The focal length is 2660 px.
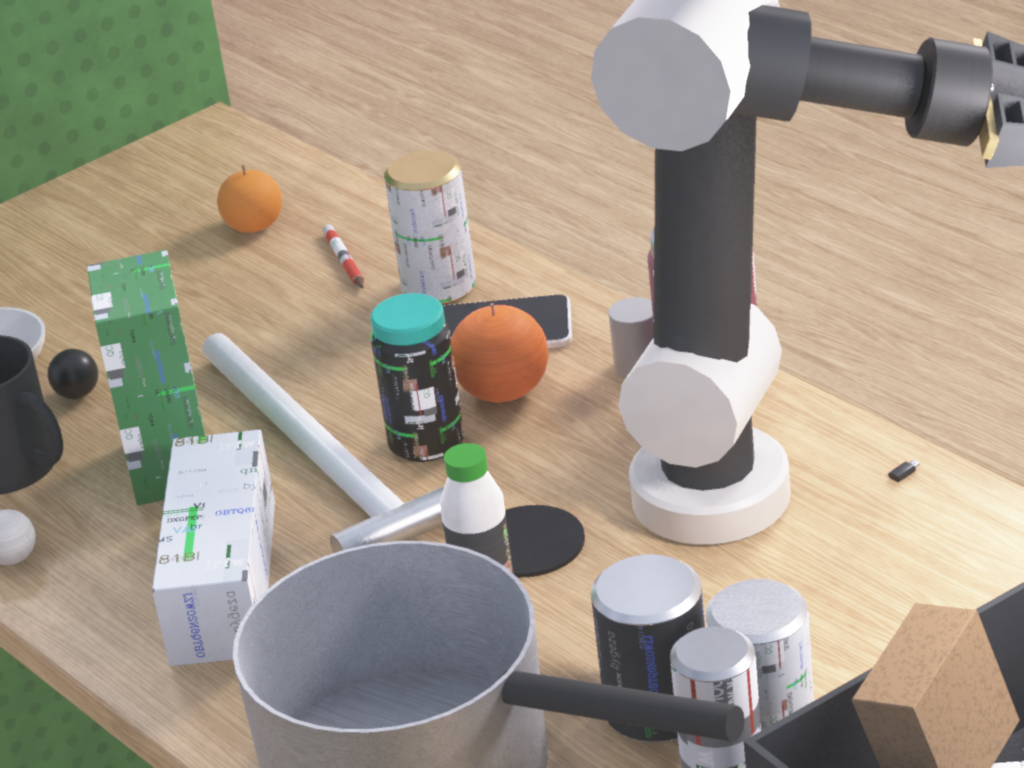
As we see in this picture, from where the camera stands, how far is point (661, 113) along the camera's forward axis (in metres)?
1.642

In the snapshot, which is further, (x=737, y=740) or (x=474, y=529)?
(x=474, y=529)

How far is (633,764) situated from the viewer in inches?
70.23

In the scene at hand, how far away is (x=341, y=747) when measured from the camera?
1.675 meters

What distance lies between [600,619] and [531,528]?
0.263 metres

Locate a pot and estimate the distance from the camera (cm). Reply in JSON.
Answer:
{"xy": [420, 664], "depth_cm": 188.2}

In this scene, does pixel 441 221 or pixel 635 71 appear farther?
pixel 441 221

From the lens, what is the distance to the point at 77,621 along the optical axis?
1.985m

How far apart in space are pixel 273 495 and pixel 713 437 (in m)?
0.371

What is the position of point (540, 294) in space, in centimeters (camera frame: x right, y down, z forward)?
(2.5, -7.8, 230.7)

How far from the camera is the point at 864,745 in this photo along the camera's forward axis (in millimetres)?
1674

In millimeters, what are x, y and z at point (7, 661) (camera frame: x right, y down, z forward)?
(-526, 289, 2767)

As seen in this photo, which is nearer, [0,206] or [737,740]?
[737,740]

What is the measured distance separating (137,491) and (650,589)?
514mm

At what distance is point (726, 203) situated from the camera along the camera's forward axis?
1840mm

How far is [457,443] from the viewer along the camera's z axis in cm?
211.2

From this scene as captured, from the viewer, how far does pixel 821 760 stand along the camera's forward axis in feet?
5.430

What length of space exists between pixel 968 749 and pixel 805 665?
157 millimetres

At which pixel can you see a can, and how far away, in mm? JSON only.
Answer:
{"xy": [644, 627], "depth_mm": 1740}
